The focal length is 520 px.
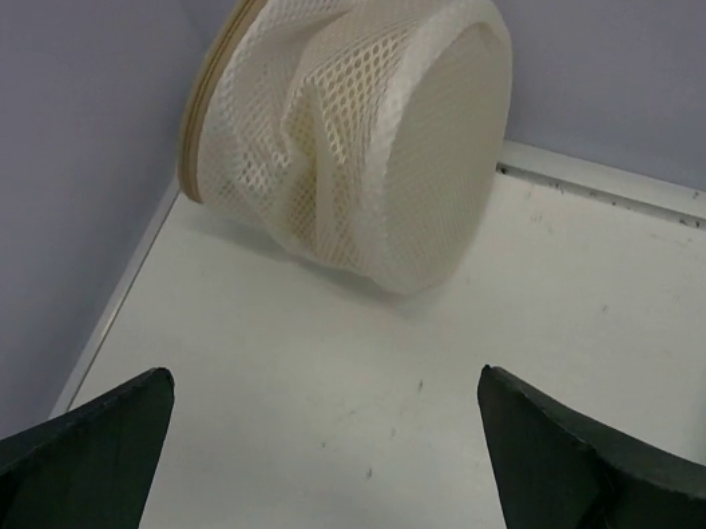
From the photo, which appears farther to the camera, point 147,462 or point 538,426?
point 147,462

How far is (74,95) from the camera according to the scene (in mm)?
337

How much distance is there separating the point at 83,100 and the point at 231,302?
16.2cm

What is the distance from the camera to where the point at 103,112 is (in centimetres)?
36.4

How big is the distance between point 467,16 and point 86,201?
281 millimetres

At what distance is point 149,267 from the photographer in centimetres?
38.0

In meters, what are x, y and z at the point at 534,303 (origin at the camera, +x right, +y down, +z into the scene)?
(0.118, 0.026, 0.337)

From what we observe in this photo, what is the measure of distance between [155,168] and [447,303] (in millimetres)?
254

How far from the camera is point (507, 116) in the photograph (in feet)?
1.10

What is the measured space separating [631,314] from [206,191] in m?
0.27

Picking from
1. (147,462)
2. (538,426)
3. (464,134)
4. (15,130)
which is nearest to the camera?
(538,426)

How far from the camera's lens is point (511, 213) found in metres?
0.36

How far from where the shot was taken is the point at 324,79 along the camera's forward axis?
0.24 metres

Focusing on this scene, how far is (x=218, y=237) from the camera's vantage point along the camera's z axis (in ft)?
1.25

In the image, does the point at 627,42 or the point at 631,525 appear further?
the point at 627,42

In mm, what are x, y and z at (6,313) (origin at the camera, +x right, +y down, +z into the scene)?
(-223, 31, 334)

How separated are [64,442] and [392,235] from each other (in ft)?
0.61

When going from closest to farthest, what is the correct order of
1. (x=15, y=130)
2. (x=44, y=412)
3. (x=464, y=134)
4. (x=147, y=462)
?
1. (x=147, y=462)
2. (x=464, y=134)
3. (x=15, y=130)
4. (x=44, y=412)

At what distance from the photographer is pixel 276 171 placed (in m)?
0.27

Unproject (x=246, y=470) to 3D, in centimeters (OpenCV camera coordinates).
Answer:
(-6.7, 12.9, 32.1)

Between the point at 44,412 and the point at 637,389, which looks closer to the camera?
the point at 637,389

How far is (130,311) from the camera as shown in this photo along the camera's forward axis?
0.37 meters

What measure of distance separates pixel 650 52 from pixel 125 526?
0.32 metres
